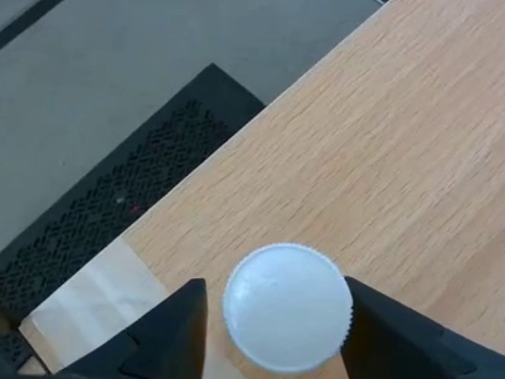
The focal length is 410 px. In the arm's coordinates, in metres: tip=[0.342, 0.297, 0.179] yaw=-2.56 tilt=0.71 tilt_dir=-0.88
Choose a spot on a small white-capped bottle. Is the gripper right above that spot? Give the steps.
Small white-capped bottle: at (287, 307)
Spot straight below the gripper: (269, 296)
Offset right in the image ≈ 0.004 m
Offset up in the image ≈ -0.008 m
Image right, in the arm's axes = (cos(yaw), sin(yaw)) = (cos(-2.56), sin(-2.56)) = (-0.836, -0.549)
Image up, in the arm's axes = (-sin(yaw), cos(yaw)) = (0.549, -0.836)
Move = offset right * image right + offset up * image up = 0.004 * (-0.836, -0.549) + (-0.008) * (0.549, -0.836) = (-0.008, 0.004) m
New position = tip + move = (0.342, 0.297) + (-0.008, 0.004) = (0.334, 0.301) m
Distance to move = sqrt((-0.008)^2 + 0.004^2) = 0.009 m
Lined up (within 0.02 m)? 0.009 < 0.02, so yes
